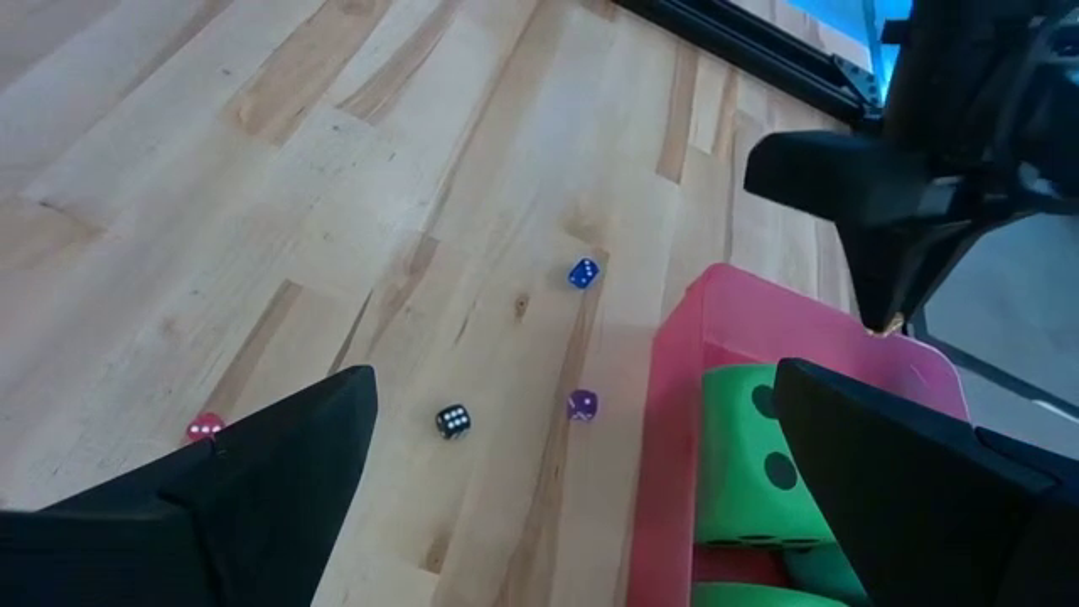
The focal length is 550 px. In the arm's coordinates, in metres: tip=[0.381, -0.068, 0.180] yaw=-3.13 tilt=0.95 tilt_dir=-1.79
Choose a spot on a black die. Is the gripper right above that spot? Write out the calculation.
Black die: pixel (450, 420)
Spot straight below the gripper: (438, 541)
Error right in the picture ≈ -0.001 m
Error up in the picture ≈ 0.056 m
Picture right, in the arm's axes = (cos(yaw), sin(yaw)) = (cos(-3.13), sin(-3.13)) = (-1.000, -0.012)
Picture up, in the arm's axes = (-sin(yaw), cos(yaw)) = (0.012, -1.000)
Move = error right × picture right + error up × picture up = -0.001 × (-1.000, -0.012) + 0.056 × (0.012, -1.000) = (0.002, -0.056) m
New position = tip + move = (0.381, -0.068) + (0.002, -0.056) = (0.383, -0.124) m
Length of the move = √(0.002² + (-0.056)²) = 0.056 m
Lined up (within 0.02 m)? 0.056 ≥ 0.02, so no
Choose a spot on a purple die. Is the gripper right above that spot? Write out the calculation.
Purple die: pixel (582, 405)
Spot straight below the gripper: (438, 541)
Error right in the picture ≈ 0.072 m
Error up in the picture ≈ 0.073 m
Picture right, in the arm's axes = (cos(yaw), sin(yaw)) = (cos(-3.13), sin(-3.13)) = (-1.000, -0.012)
Picture up, in the arm's axes = (-sin(yaw), cos(yaw)) = (0.012, -1.000)
Move = error right × picture right + error up × picture up = 0.072 × (-1.000, -0.012) + 0.073 × (0.012, -1.000) = (-0.071, -0.074) m
New position = tip + move = (0.381, -0.068) + (-0.071, -0.074) = (0.310, -0.142) m
Length of the move = √((-0.071)² + (-0.074)²) = 0.103 m
Lined up (within 0.02 m)? 0.103 ≥ 0.02, so no
